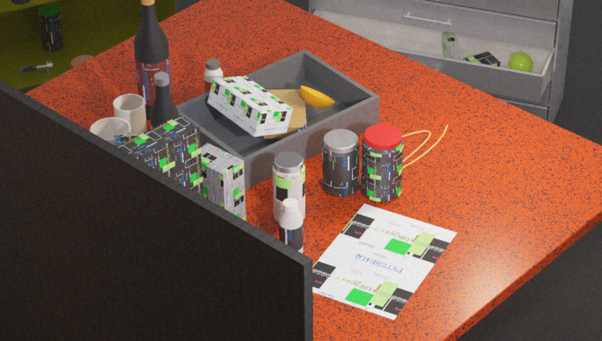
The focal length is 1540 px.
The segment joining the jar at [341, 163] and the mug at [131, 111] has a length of 0.49 m.
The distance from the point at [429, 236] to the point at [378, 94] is 0.53 m.
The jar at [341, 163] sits 3.16 m from the camera.
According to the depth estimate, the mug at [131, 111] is 3.33 m from the camera.
